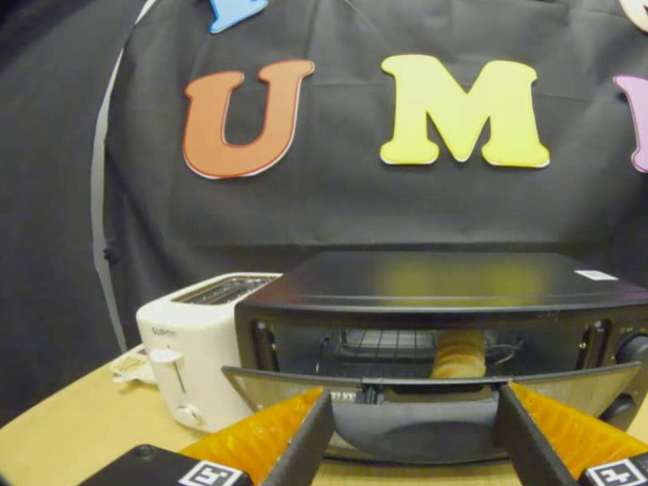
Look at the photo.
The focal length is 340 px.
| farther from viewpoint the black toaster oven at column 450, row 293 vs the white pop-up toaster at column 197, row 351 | The white pop-up toaster. |
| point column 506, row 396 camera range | 11.4 cm. |
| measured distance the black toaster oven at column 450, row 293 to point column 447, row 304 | 2.6 cm. |
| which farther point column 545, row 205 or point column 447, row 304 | Point column 545, row 205. |
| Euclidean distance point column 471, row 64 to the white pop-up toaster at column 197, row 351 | 80.1 cm. |
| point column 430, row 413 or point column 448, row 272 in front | Point column 430, row 413. |
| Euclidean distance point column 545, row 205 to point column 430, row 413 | 60.9 cm. |
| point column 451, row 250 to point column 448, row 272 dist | 32.6 cm. |
